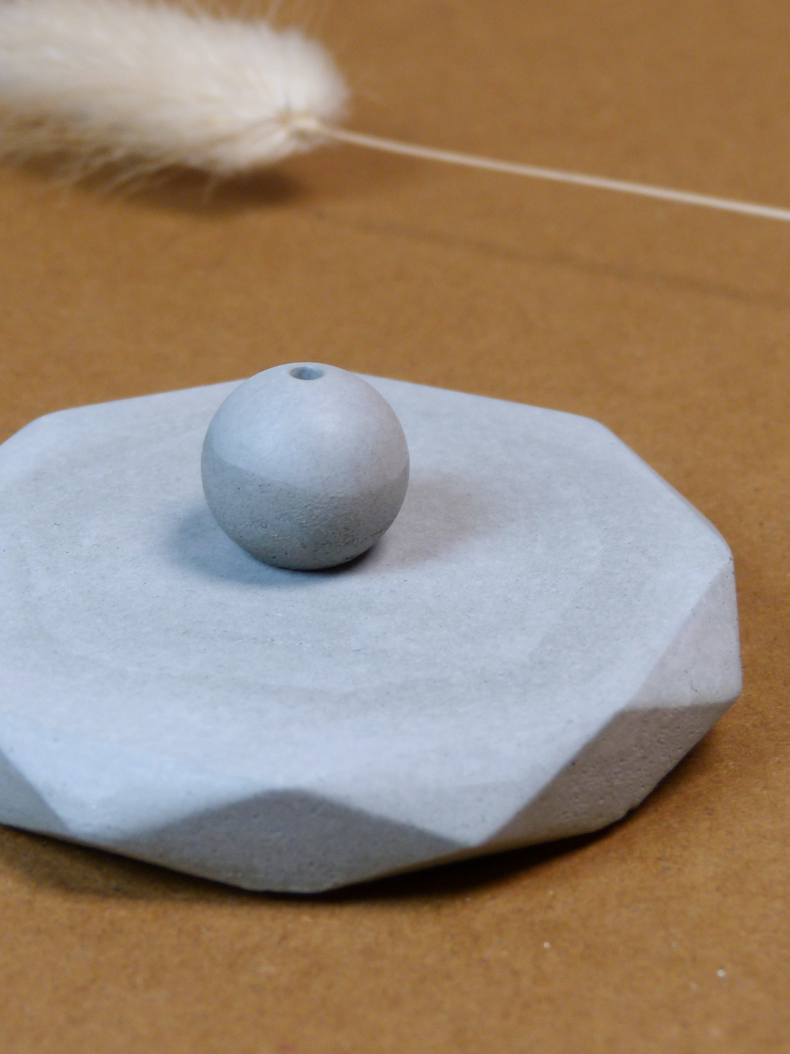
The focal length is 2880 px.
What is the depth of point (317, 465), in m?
0.31
